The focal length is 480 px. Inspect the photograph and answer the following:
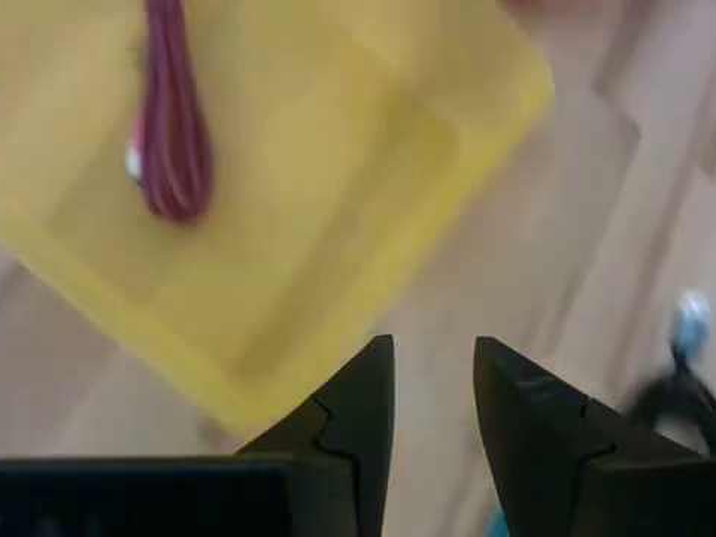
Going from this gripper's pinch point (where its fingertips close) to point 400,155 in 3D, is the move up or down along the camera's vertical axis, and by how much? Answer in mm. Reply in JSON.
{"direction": "up", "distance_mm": 76}

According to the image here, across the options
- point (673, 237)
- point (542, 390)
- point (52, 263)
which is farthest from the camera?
point (673, 237)

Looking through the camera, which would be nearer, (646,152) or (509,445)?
(509,445)

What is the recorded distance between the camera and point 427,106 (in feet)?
0.819

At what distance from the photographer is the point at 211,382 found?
20.3 centimetres

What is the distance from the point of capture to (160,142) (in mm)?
207

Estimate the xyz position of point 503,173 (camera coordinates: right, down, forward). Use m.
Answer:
(0.078, -0.050, 0.253)

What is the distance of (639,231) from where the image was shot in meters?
0.265

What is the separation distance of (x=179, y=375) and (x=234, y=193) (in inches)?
3.20

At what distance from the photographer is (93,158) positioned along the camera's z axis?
21.0 centimetres

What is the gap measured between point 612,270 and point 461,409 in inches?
4.59

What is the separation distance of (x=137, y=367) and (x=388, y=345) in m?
0.140

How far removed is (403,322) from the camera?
0.226 metres

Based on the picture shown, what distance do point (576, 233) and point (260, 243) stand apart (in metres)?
0.167

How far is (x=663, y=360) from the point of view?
9.93 inches

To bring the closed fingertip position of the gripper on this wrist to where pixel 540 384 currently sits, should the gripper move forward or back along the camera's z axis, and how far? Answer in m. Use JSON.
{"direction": "back", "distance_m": 0.031}

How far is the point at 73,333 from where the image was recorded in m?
0.196

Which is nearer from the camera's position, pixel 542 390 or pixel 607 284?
pixel 542 390

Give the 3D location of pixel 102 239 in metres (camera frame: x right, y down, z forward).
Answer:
(-0.104, -0.012, 0.205)

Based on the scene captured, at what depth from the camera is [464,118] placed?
0.830 feet

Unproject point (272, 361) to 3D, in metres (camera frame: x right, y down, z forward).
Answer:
(-0.036, 0.040, 0.210)

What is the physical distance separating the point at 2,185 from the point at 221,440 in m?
0.134

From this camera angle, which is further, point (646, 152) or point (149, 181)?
point (646, 152)

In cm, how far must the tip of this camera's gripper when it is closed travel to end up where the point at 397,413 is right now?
11.8

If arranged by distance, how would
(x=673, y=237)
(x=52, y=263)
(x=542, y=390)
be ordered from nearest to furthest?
(x=542, y=390) → (x=52, y=263) → (x=673, y=237)

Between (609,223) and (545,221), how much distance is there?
4.2 centimetres

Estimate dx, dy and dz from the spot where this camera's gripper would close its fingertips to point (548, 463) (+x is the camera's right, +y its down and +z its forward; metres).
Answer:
(0.009, 0.008, -0.042)
